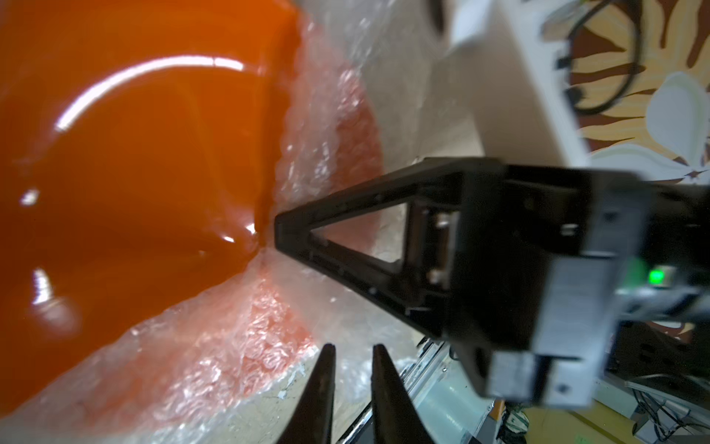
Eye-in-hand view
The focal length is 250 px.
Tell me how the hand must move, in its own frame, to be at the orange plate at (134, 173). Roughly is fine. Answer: left by 7 centimetres / up by 6 centimetres / forward by 2 centimetres
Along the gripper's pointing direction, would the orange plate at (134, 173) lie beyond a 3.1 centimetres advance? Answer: no
